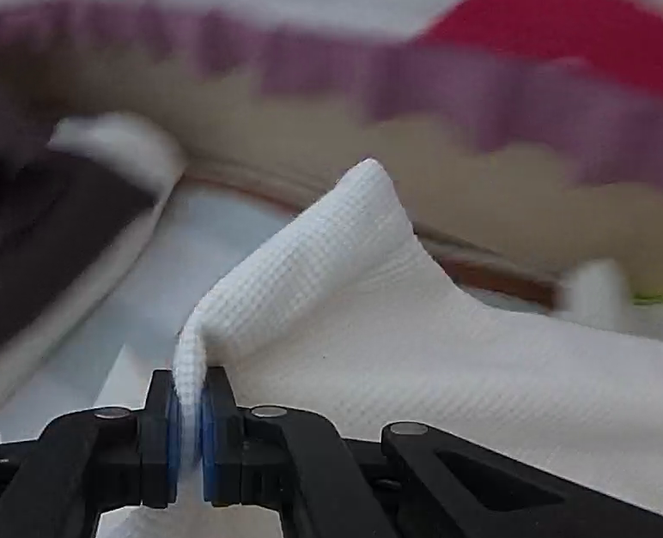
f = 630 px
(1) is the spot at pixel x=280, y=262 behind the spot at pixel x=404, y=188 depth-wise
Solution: No.
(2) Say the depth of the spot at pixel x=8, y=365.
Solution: Roughly 32.3 cm.
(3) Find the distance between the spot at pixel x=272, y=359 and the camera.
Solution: 15.1 cm from the camera.
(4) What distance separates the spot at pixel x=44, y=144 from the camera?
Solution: Looks like 33.9 cm.
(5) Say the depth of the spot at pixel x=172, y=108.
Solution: It's about 40.1 cm away.
